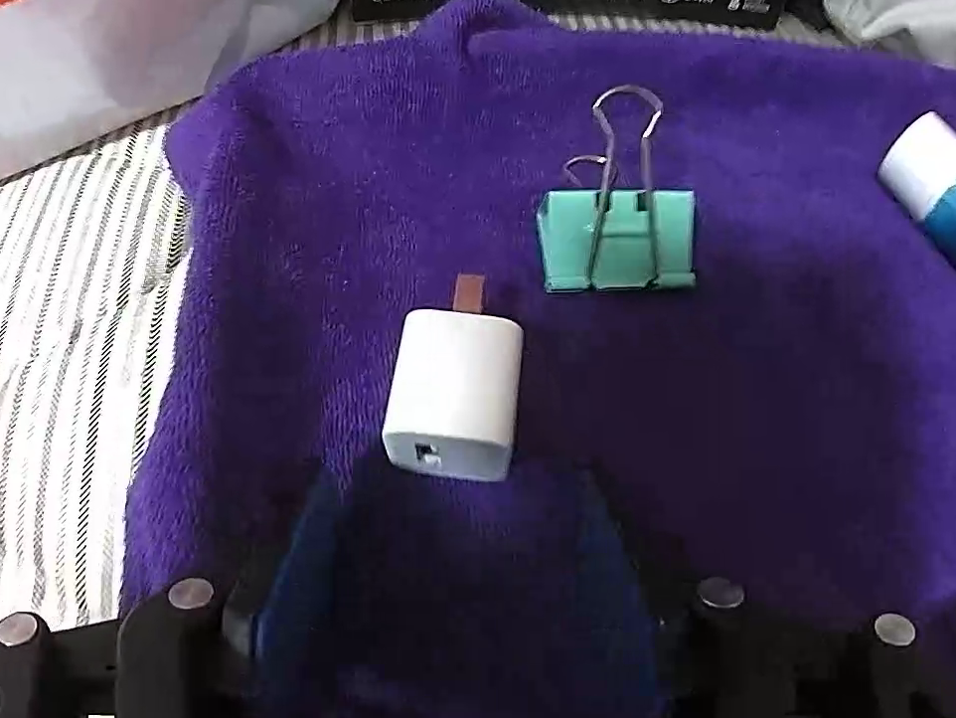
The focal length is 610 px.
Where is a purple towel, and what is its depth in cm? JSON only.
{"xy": [809, 418], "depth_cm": 14.3}
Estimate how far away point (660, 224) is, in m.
0.16
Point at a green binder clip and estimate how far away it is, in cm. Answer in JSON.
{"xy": [604, 238], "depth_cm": 15.7}
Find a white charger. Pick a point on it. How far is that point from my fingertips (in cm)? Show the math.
Where the fingertips would meet: at (453, 479), depth: about 13.1 cm
White charger: at (455, 377), depth: about 12.2 cm
Forward = object depth - fingertip depth = 12.2 - 13.1 = -0.9 cm
Right of the fingertips: about 0.0 cm
Down from the fingertips: about -2.3 cm
Distance = sqrt(forward^2 + right^2 + down^2) = sqrt((-0.9)^2 + 0.0^2 + (-2.3)^2) = 2.5 cm
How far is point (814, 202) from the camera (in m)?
0.18
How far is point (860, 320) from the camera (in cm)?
15.9
